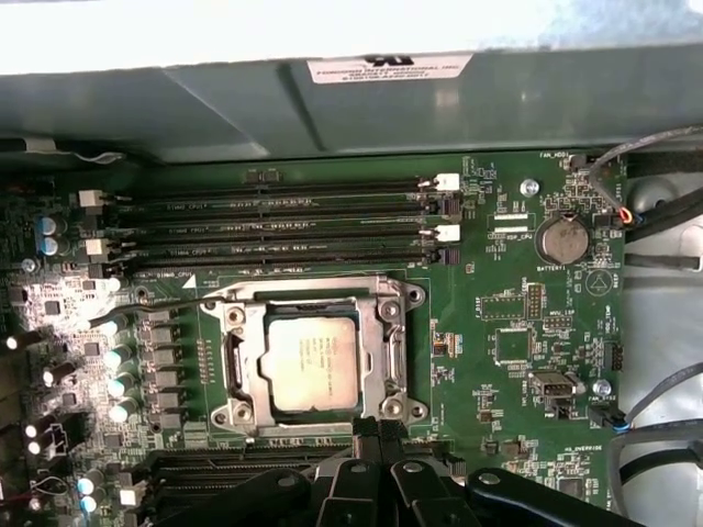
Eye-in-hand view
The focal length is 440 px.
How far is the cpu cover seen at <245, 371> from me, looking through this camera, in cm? 19.6 cm
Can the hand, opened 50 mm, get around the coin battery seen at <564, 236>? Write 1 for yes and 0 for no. 1
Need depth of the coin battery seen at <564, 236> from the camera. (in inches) 7.5 in
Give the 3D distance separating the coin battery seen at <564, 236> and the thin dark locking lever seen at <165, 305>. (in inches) 7.1 in
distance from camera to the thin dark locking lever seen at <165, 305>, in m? 0.195 m
